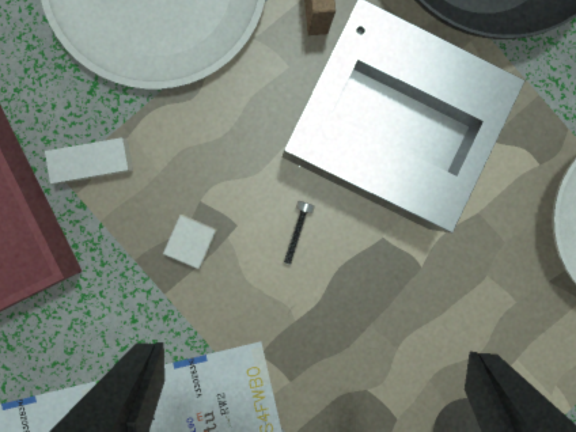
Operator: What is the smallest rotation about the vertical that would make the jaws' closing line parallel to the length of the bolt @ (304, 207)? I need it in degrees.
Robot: 74 deg
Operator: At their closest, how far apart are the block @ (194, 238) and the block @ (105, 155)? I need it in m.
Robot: 0.042 m
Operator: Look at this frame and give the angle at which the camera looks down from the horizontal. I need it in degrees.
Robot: 88 deg
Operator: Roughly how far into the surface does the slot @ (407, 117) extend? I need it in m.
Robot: 0.026 m
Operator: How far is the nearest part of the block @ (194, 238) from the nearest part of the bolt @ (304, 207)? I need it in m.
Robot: 0.045 m
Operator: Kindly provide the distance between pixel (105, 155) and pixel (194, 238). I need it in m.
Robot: 0.074 m
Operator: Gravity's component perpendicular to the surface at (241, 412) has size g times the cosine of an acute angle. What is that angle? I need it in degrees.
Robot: 0 deg
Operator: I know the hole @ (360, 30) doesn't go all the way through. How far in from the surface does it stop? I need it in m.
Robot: 0.010 m
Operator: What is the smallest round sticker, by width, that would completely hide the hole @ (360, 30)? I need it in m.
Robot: 0.006 m
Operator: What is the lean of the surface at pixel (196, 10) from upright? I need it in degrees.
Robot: 90 deg
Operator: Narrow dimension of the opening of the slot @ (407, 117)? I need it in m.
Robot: 0.035 m
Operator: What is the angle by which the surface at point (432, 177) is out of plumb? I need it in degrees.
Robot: 90 deg
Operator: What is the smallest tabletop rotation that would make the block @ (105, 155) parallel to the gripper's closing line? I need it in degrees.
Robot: 12 deg
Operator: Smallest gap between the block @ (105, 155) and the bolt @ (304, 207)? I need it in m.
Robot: 0.105 m
